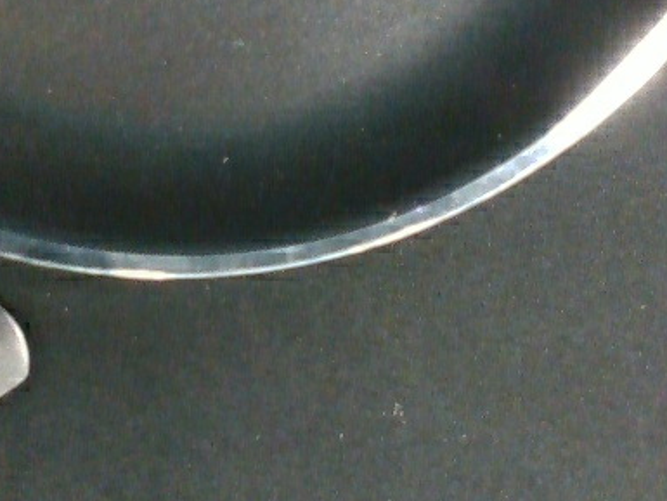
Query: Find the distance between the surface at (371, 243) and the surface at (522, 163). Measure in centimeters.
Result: ~3.1 cm
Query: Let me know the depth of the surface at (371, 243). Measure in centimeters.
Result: ~18.9 cm
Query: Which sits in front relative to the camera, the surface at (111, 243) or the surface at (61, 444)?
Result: the surface at (111, 243)
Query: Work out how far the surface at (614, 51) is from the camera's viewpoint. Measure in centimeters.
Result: ~20.2 cm
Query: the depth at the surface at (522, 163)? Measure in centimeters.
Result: ~19.1 cm
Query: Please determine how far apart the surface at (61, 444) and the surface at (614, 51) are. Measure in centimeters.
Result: ~13.9 cm
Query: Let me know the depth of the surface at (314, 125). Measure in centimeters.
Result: ~22.2 cm
